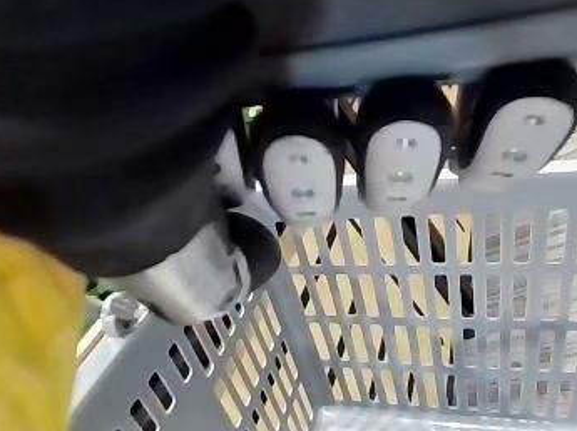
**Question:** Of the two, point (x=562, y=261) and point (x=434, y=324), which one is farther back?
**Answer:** The more distant is point (x=434, y=324).

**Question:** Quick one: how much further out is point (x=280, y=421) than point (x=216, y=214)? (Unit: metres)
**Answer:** My estimate is 0.233 m.

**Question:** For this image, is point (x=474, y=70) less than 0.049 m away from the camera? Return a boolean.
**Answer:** false

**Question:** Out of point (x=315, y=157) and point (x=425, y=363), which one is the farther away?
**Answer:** Point (x=425, y=363) is the more distant one.

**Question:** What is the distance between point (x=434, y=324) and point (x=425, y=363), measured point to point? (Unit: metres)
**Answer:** Just about 0.031 m.

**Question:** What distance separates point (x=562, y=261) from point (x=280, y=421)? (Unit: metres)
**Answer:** It comes to 0.194 m.

